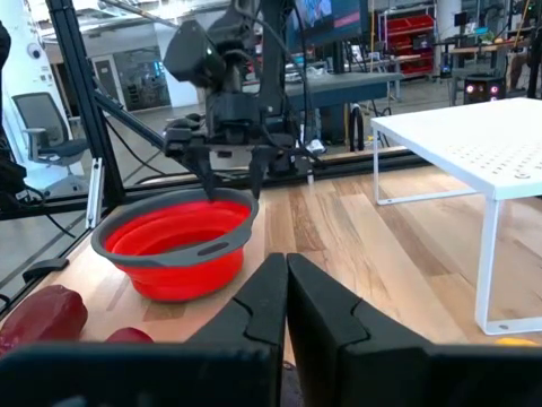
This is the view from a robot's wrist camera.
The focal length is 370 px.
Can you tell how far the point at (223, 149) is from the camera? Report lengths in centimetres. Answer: Around 50.3 cm.
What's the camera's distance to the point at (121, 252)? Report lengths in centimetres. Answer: Estimated at 42.9 cm.
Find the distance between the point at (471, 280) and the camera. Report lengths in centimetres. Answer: It's roughly 39.0 cm from the lens.
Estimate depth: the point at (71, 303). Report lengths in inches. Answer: About 14.0 in from the camera.
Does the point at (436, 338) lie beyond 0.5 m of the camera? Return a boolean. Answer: false
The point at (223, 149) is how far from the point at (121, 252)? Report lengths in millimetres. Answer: My estimate is 189 mm.
